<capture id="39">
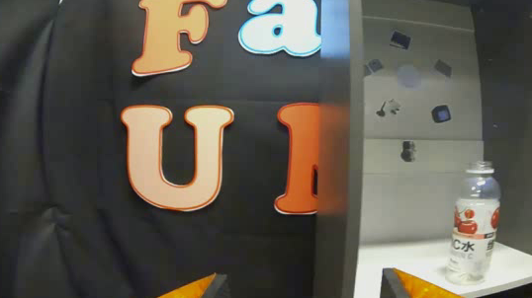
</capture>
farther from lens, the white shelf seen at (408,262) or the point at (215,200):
The point at (215,200)
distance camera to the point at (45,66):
779 millimeters
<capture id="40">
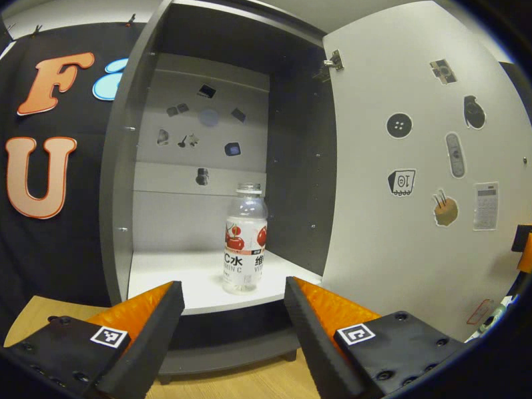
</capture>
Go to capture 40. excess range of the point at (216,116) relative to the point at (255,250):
214 millimeters
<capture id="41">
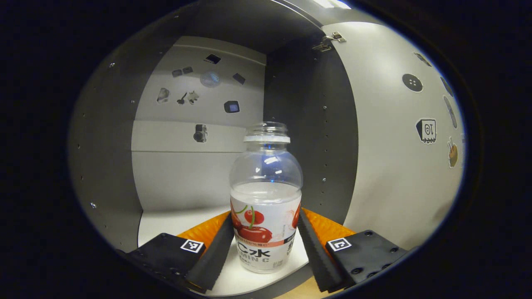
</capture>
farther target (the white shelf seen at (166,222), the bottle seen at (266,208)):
The white shelf
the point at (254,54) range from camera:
379 millimeters
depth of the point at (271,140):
103 millimeters
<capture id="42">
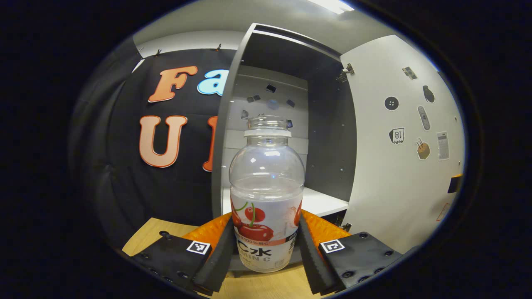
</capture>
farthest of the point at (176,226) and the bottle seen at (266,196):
The point at (176,226)
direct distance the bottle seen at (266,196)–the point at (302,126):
546 millimeters
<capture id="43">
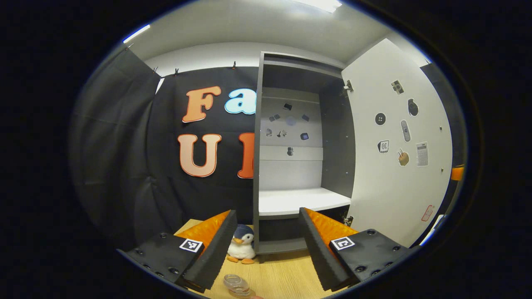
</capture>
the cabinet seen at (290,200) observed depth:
460 millimeters
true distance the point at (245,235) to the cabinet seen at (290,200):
228 millimeters
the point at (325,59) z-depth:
1038 millimeters
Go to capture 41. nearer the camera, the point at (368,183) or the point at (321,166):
The point at (368,183)
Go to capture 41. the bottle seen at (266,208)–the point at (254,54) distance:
553 millimeters
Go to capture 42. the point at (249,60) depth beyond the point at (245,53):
64 millimeters
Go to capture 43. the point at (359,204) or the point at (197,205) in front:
The point at (359,204)
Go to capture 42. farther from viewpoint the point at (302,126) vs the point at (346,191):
The point at (302,126)
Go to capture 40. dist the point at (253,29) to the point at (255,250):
507 millimeters
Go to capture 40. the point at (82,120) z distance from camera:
444 millimeters
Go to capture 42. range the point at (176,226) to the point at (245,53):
1022 millimeters
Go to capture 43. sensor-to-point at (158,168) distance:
713 millimeters
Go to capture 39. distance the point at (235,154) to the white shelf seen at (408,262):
497 millimeters
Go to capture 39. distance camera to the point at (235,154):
790 millimeters
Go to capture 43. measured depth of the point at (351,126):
436 millimeters
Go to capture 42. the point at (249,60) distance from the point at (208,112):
359 millimeters
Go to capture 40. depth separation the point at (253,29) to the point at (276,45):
63 millimeters
